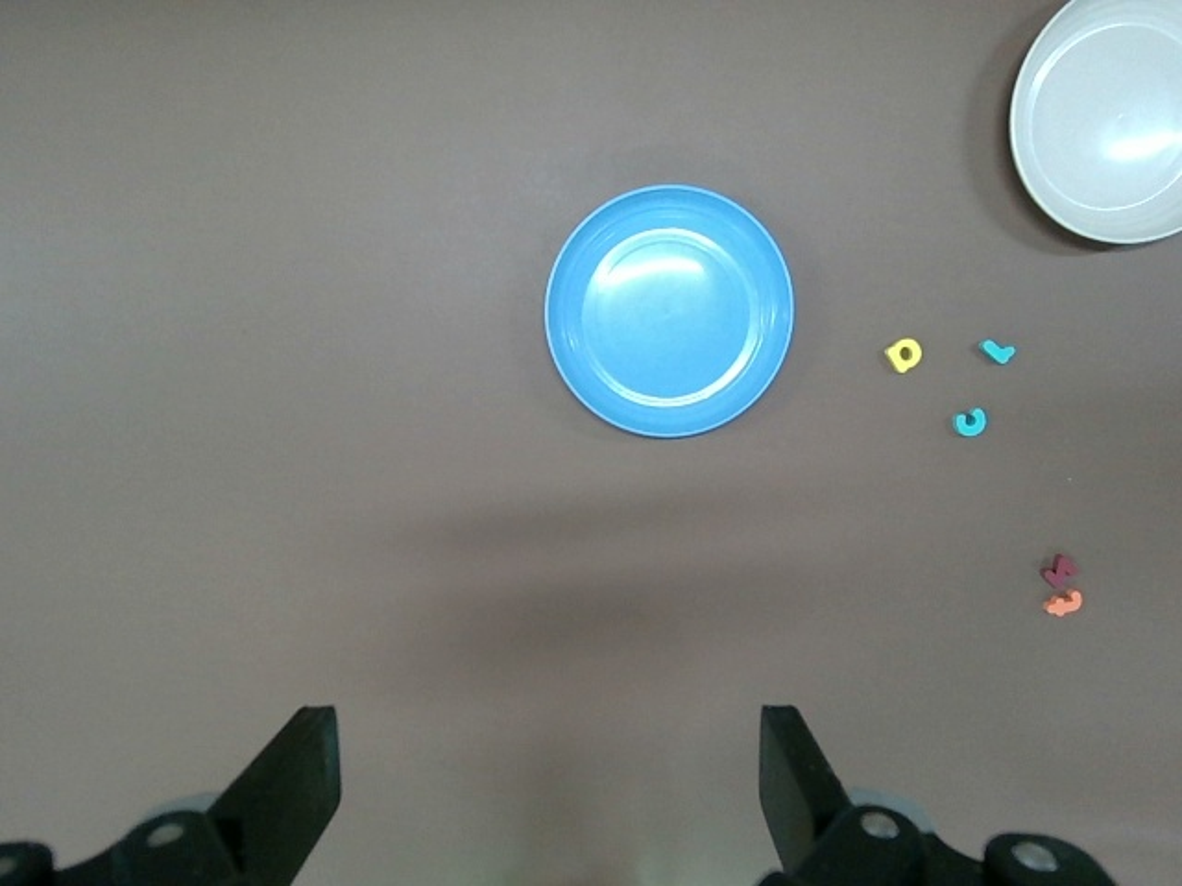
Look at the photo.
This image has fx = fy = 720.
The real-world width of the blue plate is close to 0.20 m.
